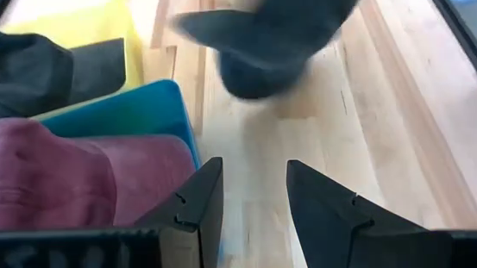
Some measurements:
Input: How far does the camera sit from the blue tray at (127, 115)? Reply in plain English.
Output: 305mm.
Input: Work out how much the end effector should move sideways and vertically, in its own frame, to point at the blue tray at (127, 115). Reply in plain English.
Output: You'd move 126mm to the left and 42mm down.
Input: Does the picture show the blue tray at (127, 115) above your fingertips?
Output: Yes.
